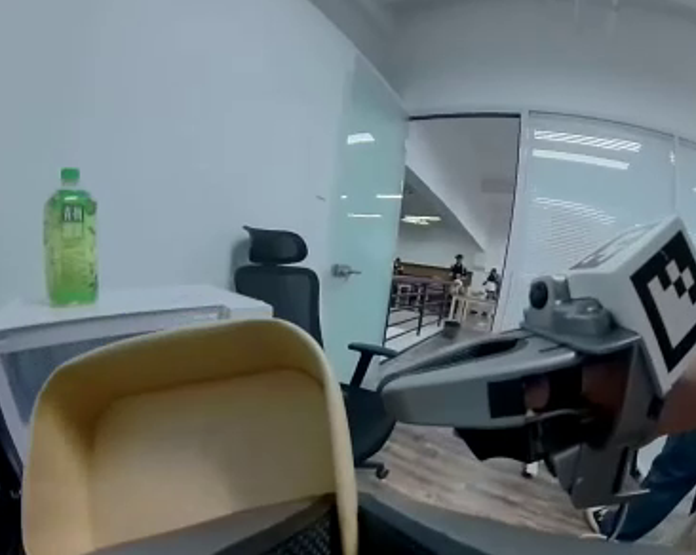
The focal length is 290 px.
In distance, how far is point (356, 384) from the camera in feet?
4.52

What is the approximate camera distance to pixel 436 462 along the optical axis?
1.39 metres

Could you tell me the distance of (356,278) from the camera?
1.94 meters

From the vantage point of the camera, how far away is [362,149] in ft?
6.14

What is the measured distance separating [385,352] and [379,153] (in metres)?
1.43

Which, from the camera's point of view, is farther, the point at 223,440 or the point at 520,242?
the point at 520,242

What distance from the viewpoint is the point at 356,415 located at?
1.10m

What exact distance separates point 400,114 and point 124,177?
2029mm

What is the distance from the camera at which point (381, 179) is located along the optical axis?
6.851 ft

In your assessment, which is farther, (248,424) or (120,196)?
(120,196)

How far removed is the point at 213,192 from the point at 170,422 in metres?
1.13

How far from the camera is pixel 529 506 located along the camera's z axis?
102.1 centimetres

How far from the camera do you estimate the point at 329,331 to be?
174.9cm

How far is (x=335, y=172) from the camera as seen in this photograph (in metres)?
1.69

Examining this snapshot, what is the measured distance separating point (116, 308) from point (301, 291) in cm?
99.7

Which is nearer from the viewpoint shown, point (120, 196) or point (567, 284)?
point (567, 284)

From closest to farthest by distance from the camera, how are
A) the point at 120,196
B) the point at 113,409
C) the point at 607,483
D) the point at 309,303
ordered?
the point at 607,483 → the point at 113,409 → the point at 120,196 → the point at 309,303

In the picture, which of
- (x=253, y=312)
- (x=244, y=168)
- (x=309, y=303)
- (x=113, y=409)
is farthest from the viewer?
(x=309, y=303)

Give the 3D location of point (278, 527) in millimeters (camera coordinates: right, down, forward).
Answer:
(-21, 69, 59)

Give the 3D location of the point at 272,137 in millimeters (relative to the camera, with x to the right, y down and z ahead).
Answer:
(-335, -650, 1305)

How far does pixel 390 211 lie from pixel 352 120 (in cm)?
72.4

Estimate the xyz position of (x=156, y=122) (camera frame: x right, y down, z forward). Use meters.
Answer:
(-0.629, -0.559, 0.869)

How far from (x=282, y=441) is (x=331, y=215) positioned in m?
1.63
